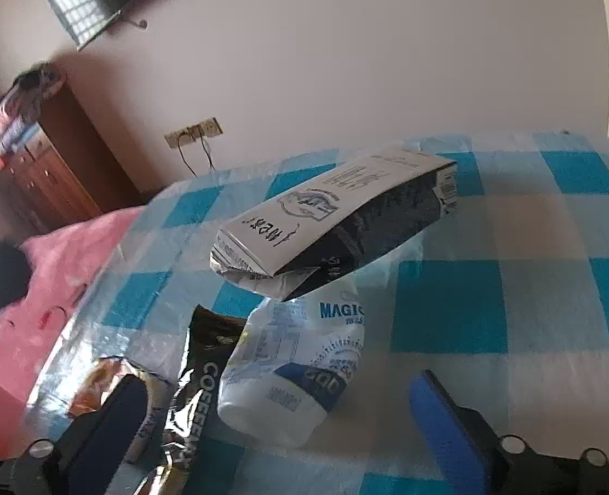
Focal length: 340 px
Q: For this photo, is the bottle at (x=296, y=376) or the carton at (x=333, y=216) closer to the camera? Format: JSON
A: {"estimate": "bottle"}
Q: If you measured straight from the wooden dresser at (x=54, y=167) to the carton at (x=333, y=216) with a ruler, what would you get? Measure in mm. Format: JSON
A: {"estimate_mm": 2054}
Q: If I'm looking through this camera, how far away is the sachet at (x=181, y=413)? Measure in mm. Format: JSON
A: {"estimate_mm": 144}
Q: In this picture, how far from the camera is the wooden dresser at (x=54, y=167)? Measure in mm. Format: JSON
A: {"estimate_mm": 1529}
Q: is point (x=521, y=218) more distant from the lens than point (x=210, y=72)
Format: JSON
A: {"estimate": false}
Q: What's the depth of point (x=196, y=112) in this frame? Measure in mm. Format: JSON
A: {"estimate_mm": 1446}
